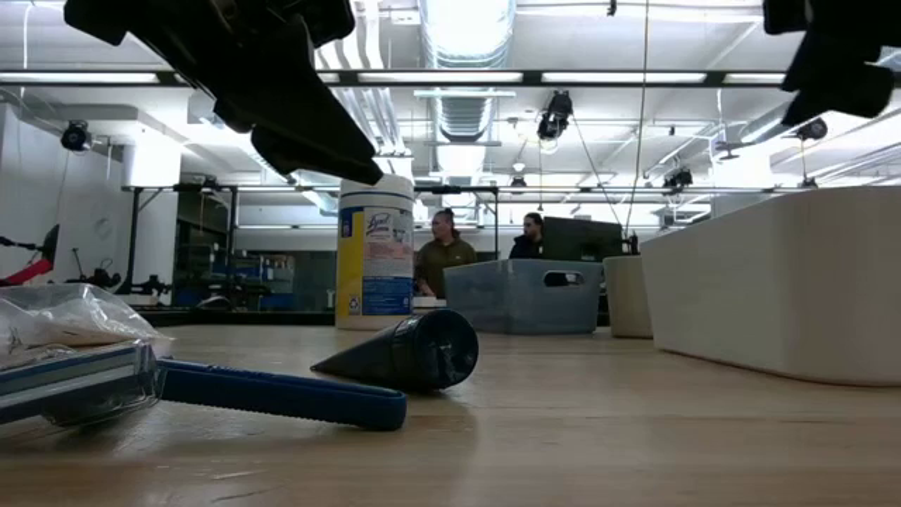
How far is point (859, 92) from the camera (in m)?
0.376
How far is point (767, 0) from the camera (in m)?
0.408
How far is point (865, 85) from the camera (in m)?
0.372
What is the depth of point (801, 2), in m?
0.396
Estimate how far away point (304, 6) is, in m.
0.286
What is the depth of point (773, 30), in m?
0.430
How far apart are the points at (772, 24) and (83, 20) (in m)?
0.551
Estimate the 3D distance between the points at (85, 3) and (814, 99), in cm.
54.1
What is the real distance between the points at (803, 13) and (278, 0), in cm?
43.8
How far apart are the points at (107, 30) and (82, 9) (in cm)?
2.1
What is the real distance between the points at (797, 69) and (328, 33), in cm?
35.1
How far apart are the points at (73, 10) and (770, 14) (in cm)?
54.5
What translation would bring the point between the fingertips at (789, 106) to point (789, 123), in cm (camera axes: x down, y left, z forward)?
1.0, -1.0, 1.4
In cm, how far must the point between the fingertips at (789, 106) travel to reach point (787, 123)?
2.0
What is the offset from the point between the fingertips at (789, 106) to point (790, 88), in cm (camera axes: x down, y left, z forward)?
-0.8, 1.2, -1.8
